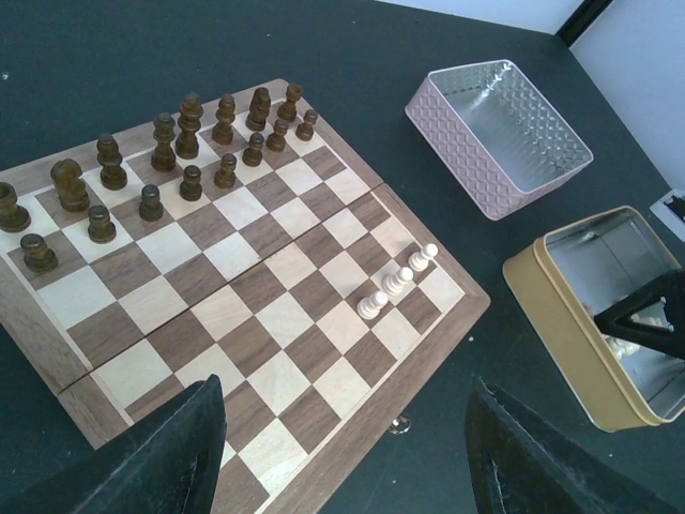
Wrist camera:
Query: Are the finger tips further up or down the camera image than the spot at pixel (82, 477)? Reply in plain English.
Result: In the camera image, the finger tips appear further up.
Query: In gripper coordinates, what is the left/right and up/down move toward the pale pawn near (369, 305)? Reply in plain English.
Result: To center the pale pawn near (369, 305) on the tool axis, the gripper moves 0.015m right and 0.089m down.
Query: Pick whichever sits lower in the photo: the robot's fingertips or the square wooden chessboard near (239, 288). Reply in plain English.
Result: In the photo, the robot's fingertips appear lower than the square wooden chessboard near (239, 288).
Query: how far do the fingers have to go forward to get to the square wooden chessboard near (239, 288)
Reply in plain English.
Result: The approach depth from the fingertips to the square wooden chessboard near (239, 288) is about 0.176m.
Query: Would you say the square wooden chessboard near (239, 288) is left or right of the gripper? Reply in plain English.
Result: The lateral correction needed for the square wooden chessboard near (239, 288) is to the left.
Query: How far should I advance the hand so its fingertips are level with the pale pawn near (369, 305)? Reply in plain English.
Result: The along-axis distance from the fingertips to the pale pawn near (369, 305) works out to 0.187m.
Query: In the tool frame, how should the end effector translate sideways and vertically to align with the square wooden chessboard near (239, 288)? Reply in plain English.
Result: Aligning the claw with the square wooden chessboard near (239, 288) in the end effector's frame takes 0.075m left and 0.070m down.
